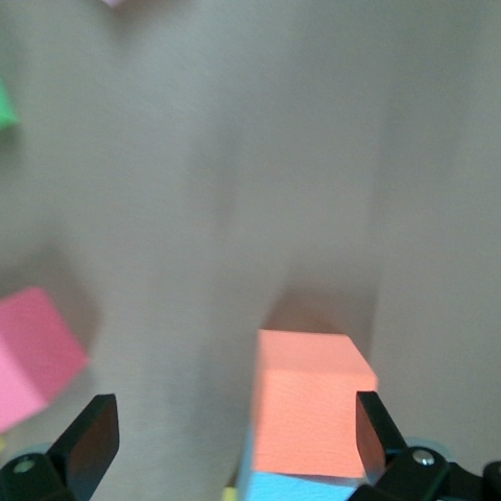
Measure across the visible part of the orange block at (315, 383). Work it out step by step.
Physical span ≈ 8.1 cm
Edge pixels: (310, 474), (318, 334)
Span in the image = √((318 - 310)² + (474 - 334)²) = 140 px
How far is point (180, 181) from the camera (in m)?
0.25
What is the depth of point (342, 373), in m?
0.21
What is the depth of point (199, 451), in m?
0.28
